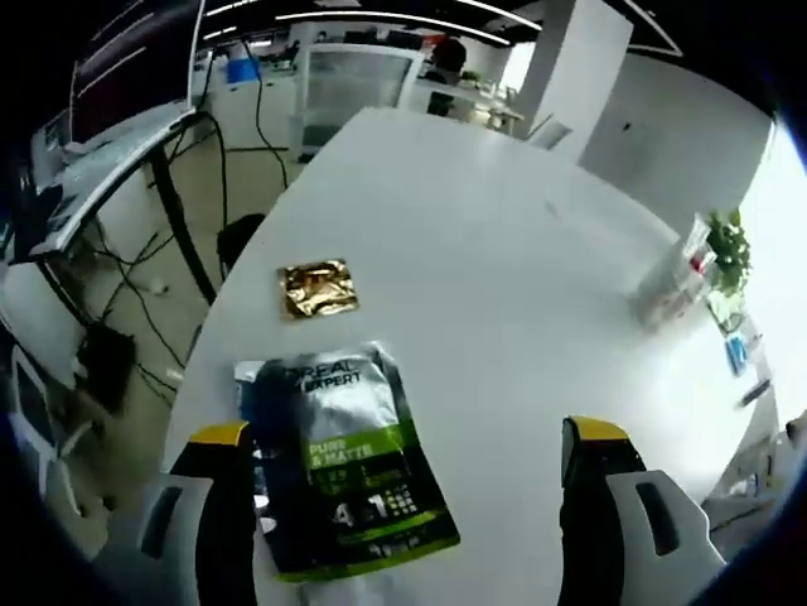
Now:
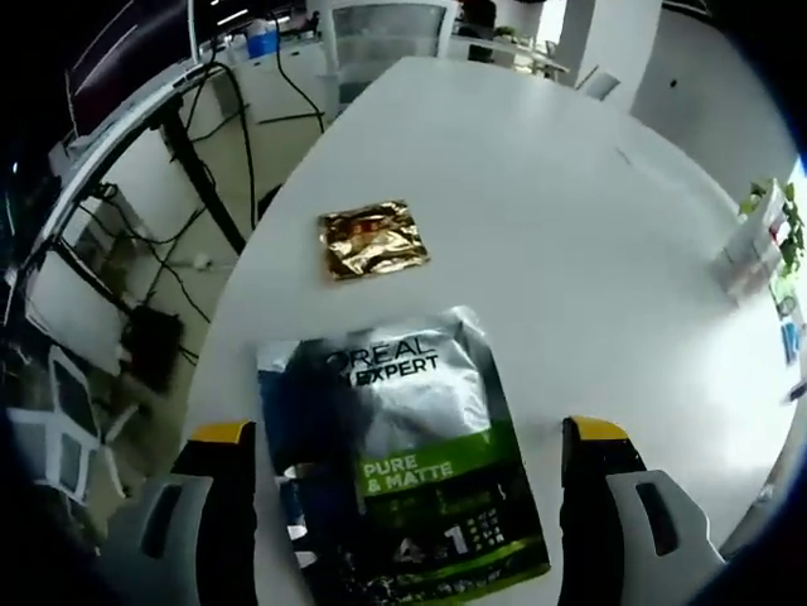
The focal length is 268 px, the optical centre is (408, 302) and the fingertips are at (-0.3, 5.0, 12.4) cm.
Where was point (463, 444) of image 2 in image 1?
[378, 433]
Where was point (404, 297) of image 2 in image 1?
[339, 332]
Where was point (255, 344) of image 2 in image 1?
[232, 361]
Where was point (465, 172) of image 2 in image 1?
[398, 233]
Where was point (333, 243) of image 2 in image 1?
[290, 290]
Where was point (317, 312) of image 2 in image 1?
[277, 341]
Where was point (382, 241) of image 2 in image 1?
[326, 291]
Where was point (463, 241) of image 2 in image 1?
[386, 292]
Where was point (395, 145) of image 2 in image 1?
[344, 207]
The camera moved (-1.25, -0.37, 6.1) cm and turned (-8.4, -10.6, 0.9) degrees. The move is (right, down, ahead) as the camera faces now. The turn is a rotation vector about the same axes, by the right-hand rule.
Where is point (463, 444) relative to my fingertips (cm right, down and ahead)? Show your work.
Match in image 1: (378, 433)
Lens distortion: noticeable, but triangulation still works here
Corrected for the turn = (378, 433) rotated by (8.4, 10.6, -0.9) degrees = (430, 387)
Shift in y = 387 - 444 = -57 px
Pixels from centre = 387 - 302 = 85 px
Depth = (focal length * move down - pixels from centre * move ahead) / shift = (268 * (-0.37) - 85 * 6.1) / (-57) = (-99.16 - 518.5) / (-57) = -617.66 / (-57) = 10.8 cm
Right of the camera: about 2.5 cm
Down from the camera: about 6.4 cm
From the fingertips = (right, down, depth) - fingertips = (2.5, 6.4, 10.8) - (-0.3, 5.0, 12.4) = (2.8, 1.4, -1.6) cm
Between the fingers? maybe
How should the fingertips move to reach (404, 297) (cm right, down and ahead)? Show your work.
Match in image 1: (339, 332)
Lens distortion: too large to triangulate
Depth by eye: about 14.7 cm
Right of the camera = (x - centre x) * depth / focal length = (404 - 408) * 14.7 / 268 = -0.2 cm
Down from the camera = (y - centre y) * depth / focal length = (297 - 302) * 14.7 / 268 = -0.3 cm
From the fingertips = (right, down, depth) - fingertips = (-0.2, -0.3, 14.7) - (-0.3, 5.0, 12.4) = (0.1, -5.3, 2.3) cm
Between the fingers? no
